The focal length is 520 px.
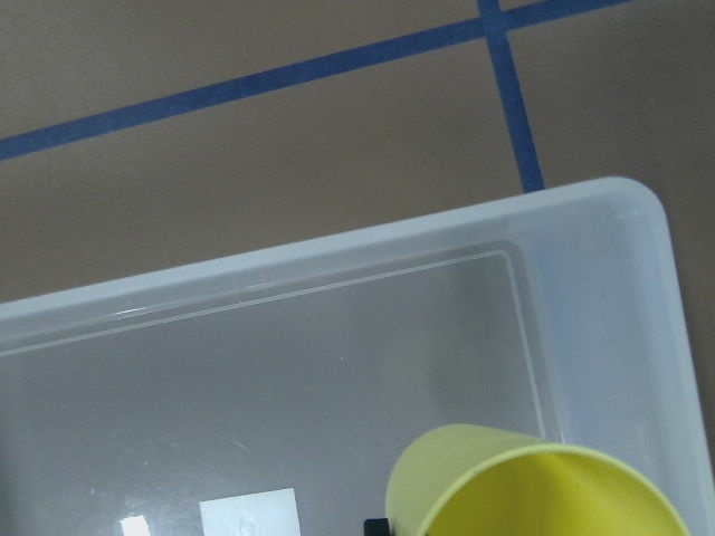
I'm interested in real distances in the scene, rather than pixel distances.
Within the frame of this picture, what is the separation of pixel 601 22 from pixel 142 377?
0.274 meters

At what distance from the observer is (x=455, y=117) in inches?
9.65

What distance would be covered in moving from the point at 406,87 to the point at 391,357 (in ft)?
0.419

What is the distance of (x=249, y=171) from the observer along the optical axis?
24.6 centimetres

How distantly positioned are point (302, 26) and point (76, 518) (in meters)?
0.258

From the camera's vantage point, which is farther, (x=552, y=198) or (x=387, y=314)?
(x=387, y=314)

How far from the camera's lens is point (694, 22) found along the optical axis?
0.243 metres

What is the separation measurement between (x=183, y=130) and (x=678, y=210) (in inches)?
9.32

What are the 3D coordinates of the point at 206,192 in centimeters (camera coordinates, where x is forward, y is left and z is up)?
(24.7, 7.2, 3.7)

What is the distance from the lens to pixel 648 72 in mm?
244

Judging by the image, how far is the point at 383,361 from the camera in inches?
9.62

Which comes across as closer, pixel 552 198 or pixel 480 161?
pixel 552 198

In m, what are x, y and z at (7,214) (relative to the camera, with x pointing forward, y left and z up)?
(0.248, 0.168, 0.027)

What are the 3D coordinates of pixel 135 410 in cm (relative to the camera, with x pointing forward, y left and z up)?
(24.6, 10.5, -6.6)

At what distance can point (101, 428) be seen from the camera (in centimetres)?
24.6

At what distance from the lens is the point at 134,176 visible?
9.72 inches

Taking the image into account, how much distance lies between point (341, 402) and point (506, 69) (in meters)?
0.175

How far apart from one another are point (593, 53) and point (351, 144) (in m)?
0.122

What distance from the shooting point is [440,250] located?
243 millimetres

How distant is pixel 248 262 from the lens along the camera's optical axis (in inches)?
5.71

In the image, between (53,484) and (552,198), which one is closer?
(552,198)
